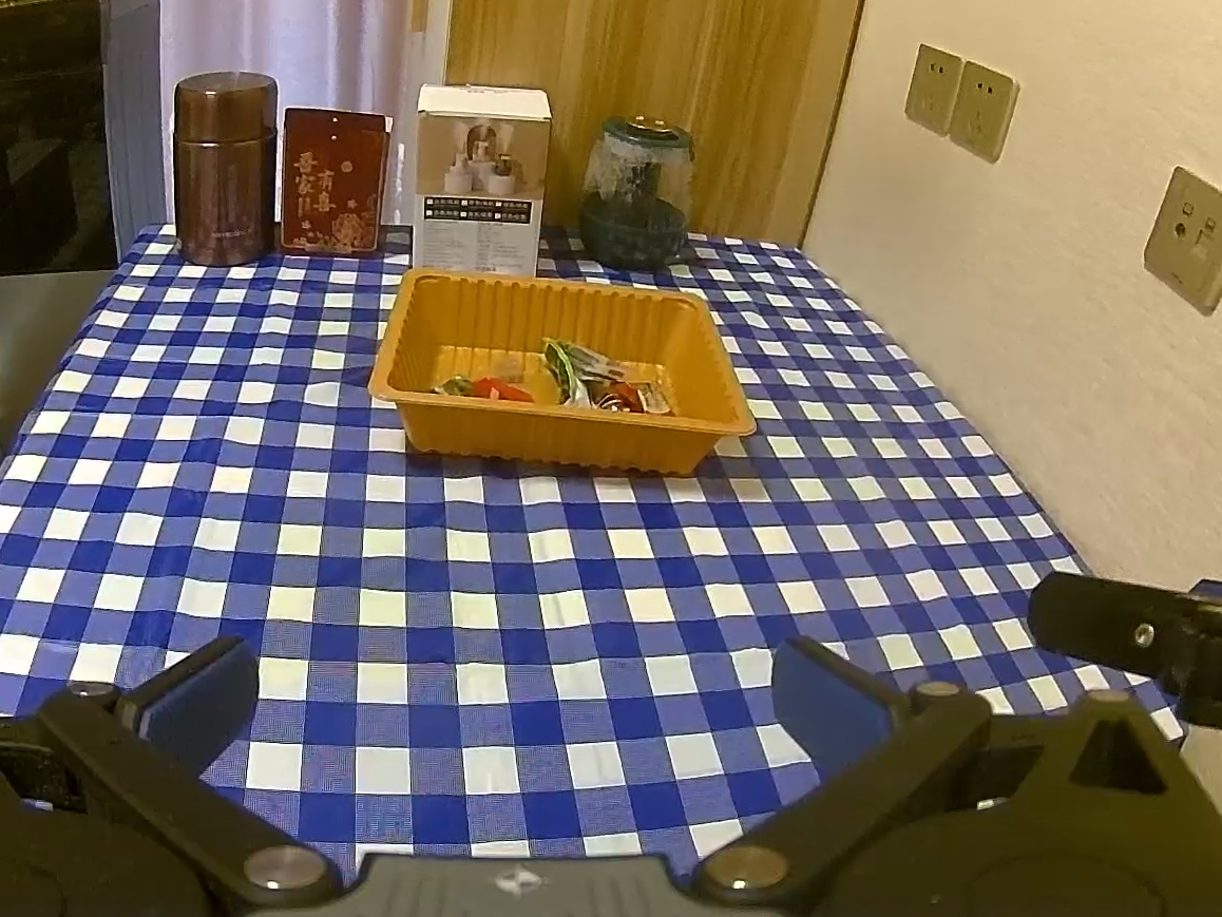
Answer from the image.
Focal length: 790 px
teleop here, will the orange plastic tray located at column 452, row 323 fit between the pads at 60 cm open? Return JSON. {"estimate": true}
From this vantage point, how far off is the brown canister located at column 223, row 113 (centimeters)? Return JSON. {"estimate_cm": 69.9}
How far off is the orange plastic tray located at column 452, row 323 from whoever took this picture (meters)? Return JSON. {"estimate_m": 0.702}
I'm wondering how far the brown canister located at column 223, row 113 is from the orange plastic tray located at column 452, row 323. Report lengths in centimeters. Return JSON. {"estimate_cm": 32.4}
